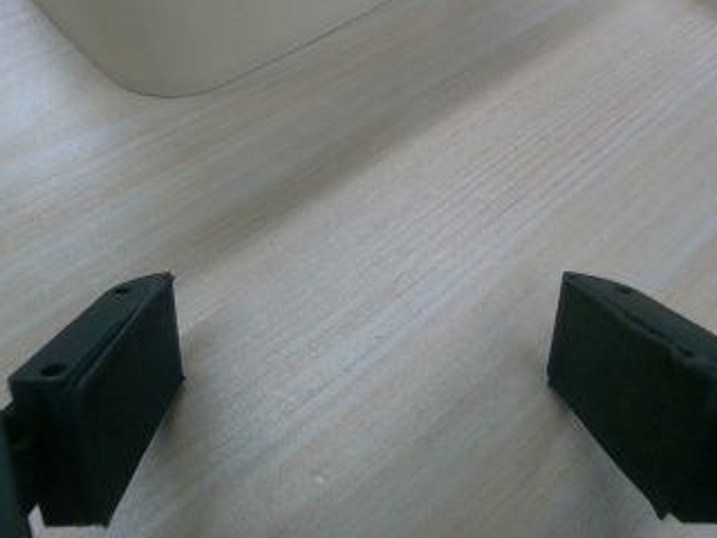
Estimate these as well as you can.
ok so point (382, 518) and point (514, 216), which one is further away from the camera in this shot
point (514, 216)
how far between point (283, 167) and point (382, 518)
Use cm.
8.9 centimeters
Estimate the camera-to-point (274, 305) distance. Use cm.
11.3 centimeters
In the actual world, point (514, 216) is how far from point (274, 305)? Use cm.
6.6 centimeters
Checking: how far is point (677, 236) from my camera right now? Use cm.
13.0 centimeters
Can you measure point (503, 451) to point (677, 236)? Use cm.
7.5 centimeters
